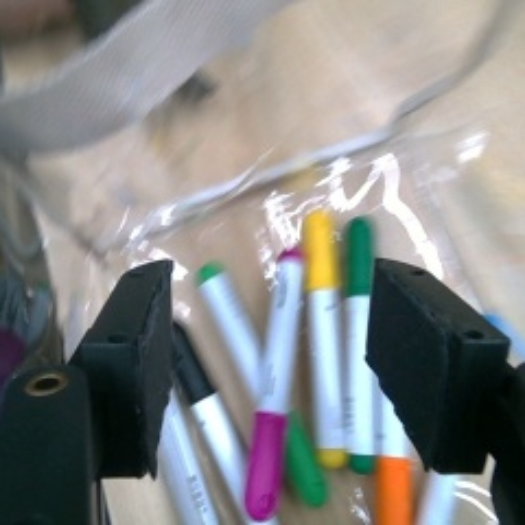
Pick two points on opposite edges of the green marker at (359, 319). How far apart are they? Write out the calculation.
Physical span ≈ 13.3 cm
Edge pixels: (358, 217), (361, 473)
Span in the image = √((361 - 358)² + (473 - 217)²) = 256 px
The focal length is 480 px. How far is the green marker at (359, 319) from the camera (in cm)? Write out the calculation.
Distance from the camera = focal length · physical span / span in the image = 480 · 13.3 / 256 = 24.9 cm
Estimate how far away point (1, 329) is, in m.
0.29
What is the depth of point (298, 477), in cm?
23.5
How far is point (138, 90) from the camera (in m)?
0.14
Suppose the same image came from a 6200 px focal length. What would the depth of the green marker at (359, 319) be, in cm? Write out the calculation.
Distance from the camera = focal length · physical span / span in the image = 6200 · 13.3 / 256 = 322.1 cm
